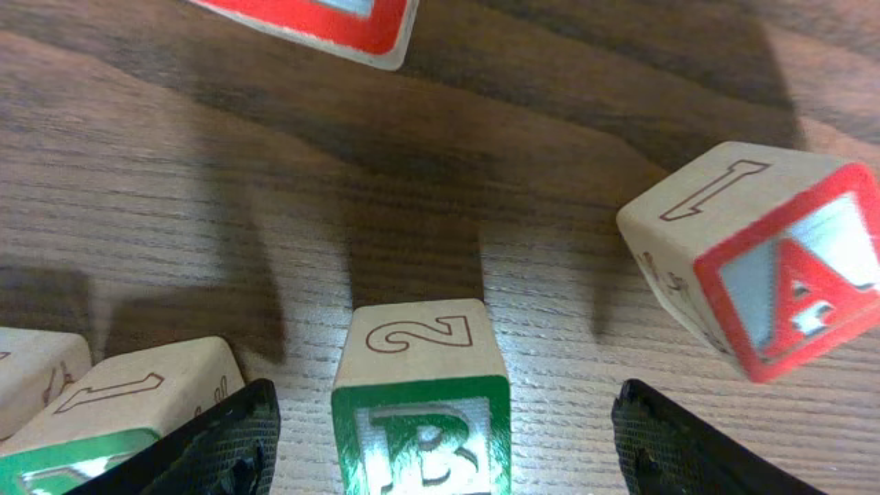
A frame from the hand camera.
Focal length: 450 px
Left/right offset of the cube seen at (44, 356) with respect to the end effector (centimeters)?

Something like 8.1 cm left.

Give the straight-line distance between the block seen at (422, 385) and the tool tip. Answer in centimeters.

2.4 cm from the fingertips.

